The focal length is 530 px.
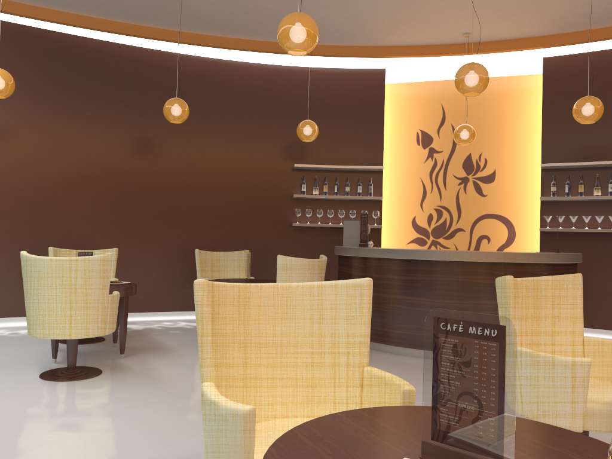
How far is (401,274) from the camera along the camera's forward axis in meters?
5.49

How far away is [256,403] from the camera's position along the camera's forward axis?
203cm

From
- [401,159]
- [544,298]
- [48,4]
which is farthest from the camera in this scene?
[401,159]

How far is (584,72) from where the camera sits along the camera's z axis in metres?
7.14

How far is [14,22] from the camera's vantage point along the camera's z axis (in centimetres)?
685

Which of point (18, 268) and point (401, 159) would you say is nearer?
point (18, 268)

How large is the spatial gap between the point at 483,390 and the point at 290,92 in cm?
734

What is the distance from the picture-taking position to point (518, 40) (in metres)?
7.25

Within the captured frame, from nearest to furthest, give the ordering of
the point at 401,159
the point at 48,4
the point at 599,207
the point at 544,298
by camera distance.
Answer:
the point at 544,298
the point at 48,4
the point at 599,207
the point at 401,159

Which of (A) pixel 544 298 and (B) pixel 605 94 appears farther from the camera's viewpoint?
(B) pixel 605 94

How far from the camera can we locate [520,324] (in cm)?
288

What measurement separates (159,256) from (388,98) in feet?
14.7

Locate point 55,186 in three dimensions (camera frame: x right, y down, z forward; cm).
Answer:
(-325, -56, 689)

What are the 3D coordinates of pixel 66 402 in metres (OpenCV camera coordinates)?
(-1.65, 1.19, 3.65)

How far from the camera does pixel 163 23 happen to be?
7061 mm

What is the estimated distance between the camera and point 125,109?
7.30 m

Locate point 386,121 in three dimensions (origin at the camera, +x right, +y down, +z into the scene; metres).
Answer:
(1.33, -1.80, 8.78)

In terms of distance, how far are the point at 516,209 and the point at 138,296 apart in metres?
5.74

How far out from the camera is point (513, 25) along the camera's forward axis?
269 inches

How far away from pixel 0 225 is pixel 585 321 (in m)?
7.62

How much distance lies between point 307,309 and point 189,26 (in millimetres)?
6058

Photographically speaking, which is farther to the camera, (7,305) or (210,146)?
(210,146)

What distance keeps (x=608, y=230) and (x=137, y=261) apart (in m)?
6.22
